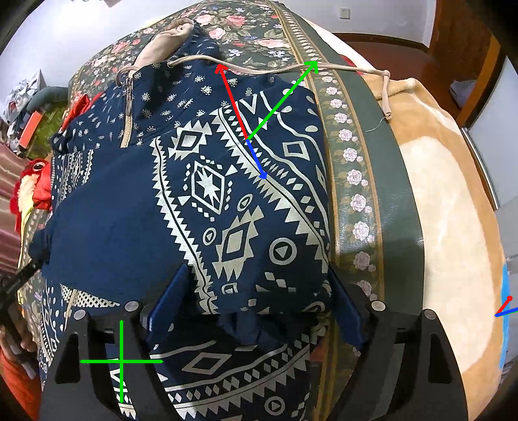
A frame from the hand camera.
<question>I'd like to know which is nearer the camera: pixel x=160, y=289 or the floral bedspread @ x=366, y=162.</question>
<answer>Pixel x=160, y=289.</answer>
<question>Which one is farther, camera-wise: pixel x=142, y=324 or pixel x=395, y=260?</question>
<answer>Pixel x=395, y=260.</answer>
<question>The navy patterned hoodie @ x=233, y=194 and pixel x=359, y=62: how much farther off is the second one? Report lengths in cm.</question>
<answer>10.6 centimeters.</answer>
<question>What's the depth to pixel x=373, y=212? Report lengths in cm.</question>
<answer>10.4 centimeters.</answer>
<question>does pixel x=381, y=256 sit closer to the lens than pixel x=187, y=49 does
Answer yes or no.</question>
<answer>Yes.</answer>
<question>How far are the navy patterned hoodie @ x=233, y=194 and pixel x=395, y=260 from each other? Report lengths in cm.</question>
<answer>10.4 centimeters.</answer>
